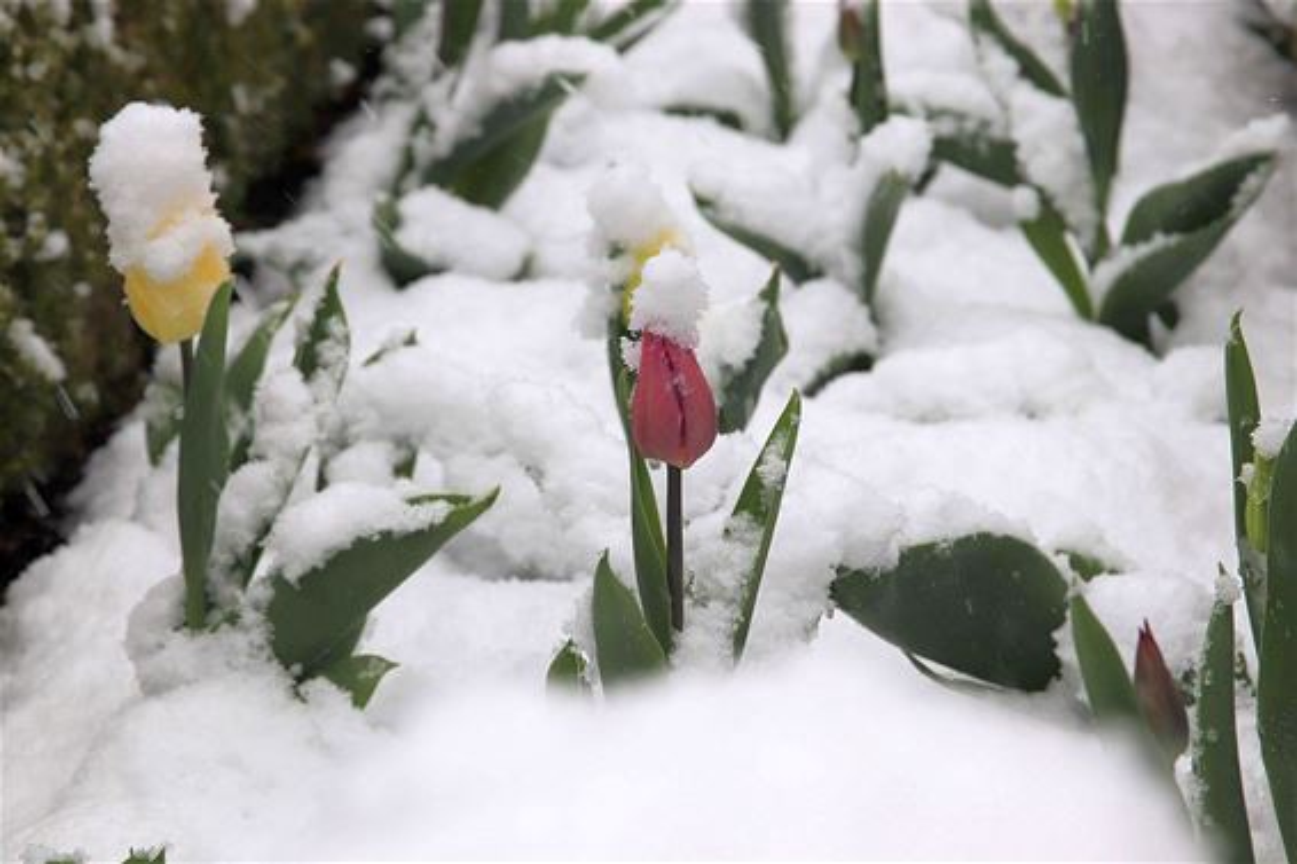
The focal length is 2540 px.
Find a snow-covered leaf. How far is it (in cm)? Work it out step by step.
Pixel: (205, 457)
Opposite edges: (191, 626), (228, 283)
Apparent size = sqrt((228 - 191)^2 + (626 - 283)^2) = 345 px
True size: about 16.3 cm
Depth = focal length * true size / apparent size = 2540 * 16.3 / 345 = 120.0 cm
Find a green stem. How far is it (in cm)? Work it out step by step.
Pixel: (677, 546)
Opposite edges: (674, 466), (677, 631)
Apparent size = sqrt((677 - 674)^2 + (631 - 466)^2) = 165 px
True size: about 7.3 cm
Depth = focal length * true size / apparent size = 2540 * 7.3 / 165 = 112.4 cm
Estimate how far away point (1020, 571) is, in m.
1.184
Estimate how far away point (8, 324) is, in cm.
147.1
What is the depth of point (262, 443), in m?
1.291
